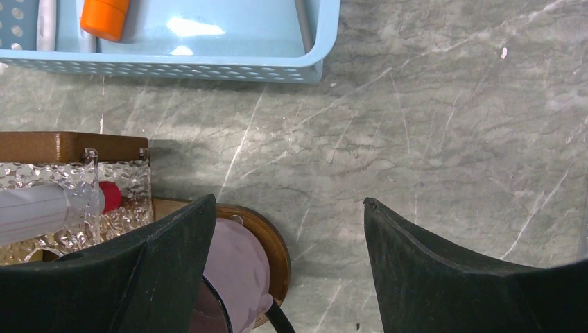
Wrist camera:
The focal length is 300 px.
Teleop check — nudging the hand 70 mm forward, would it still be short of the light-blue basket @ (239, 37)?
yes
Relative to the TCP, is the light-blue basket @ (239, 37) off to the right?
no
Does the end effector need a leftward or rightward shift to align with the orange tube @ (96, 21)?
left
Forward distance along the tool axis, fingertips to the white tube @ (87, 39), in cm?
17.3
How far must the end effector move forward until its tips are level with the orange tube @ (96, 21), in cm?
16.2
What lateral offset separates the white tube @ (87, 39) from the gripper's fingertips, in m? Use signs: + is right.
-0.184
